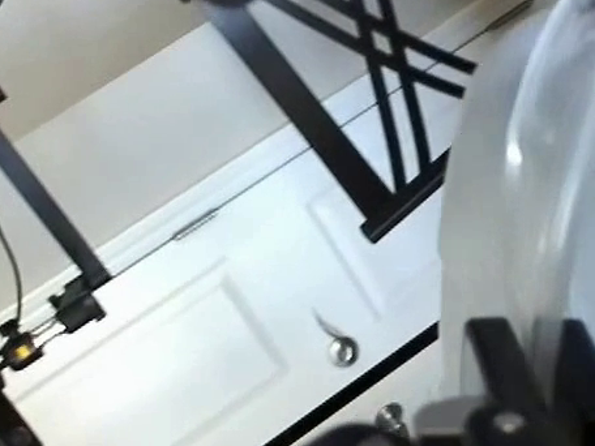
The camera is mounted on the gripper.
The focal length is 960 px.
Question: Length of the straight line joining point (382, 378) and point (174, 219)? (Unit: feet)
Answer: Estimated: 1.8 feet.

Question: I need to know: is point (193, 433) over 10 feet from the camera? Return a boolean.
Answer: False

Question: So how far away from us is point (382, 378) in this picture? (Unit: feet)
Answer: 6.5 feet.

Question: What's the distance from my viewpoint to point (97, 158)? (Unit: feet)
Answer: Its depth is about 6.1 feet.

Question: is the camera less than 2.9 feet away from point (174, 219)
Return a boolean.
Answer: False

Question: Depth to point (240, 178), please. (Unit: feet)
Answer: I'd say 6.5 feet.

